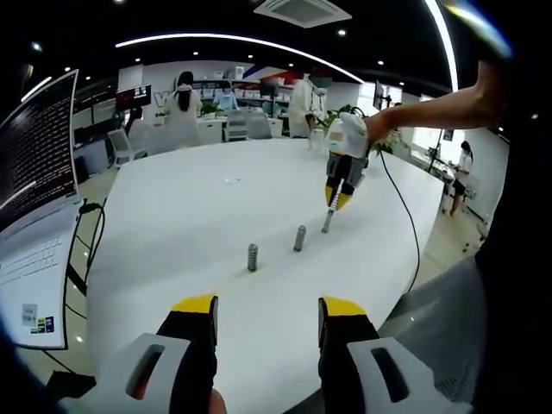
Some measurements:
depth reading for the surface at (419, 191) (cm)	77
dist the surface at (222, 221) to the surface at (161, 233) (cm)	15
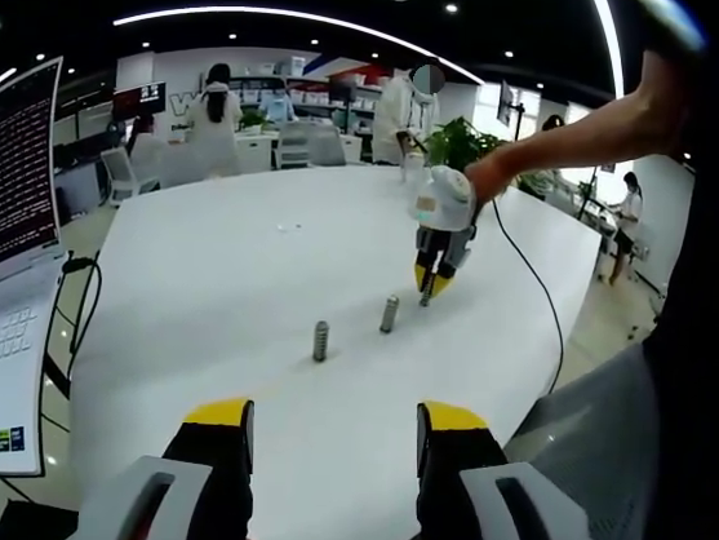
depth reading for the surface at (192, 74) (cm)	355
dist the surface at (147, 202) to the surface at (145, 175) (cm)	136
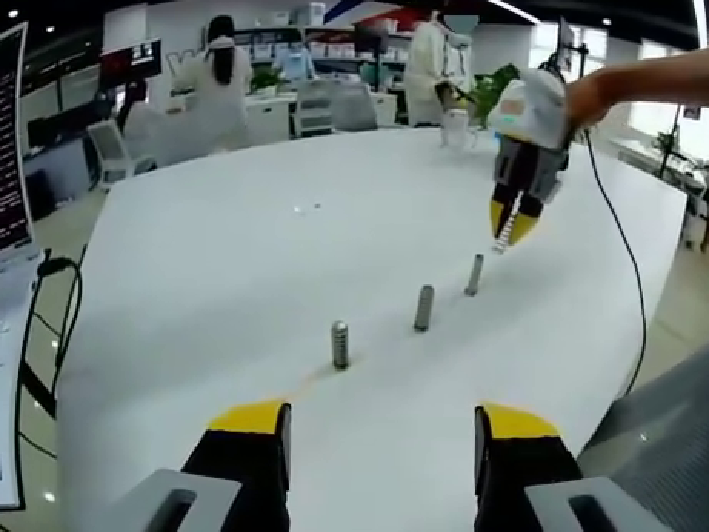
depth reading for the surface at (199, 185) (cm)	77
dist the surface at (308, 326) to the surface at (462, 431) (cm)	20
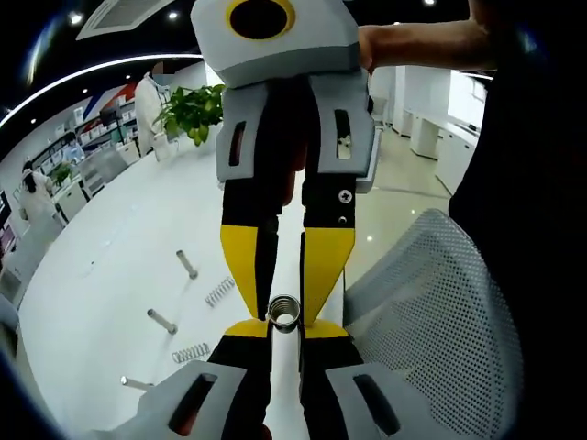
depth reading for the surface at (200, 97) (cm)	56
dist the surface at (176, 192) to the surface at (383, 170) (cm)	249
